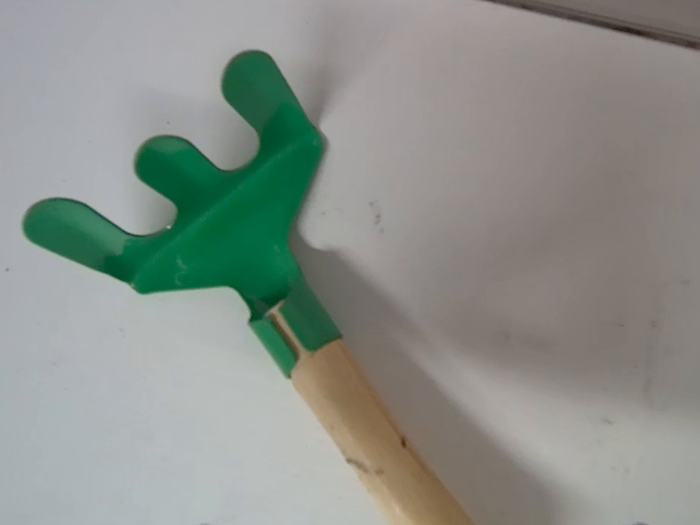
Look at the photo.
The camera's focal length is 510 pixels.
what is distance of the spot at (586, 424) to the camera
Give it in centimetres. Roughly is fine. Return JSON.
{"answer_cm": 14}

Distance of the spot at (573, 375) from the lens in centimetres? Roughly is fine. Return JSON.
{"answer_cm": 14}

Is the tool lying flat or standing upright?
Lying flat

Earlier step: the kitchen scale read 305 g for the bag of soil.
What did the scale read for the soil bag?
305 g

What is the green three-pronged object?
It is a small hand rake with a wooden handle.

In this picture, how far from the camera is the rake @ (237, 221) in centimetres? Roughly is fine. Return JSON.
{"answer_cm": 15}

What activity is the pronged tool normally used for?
Gardening

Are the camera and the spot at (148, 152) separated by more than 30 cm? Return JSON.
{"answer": false}

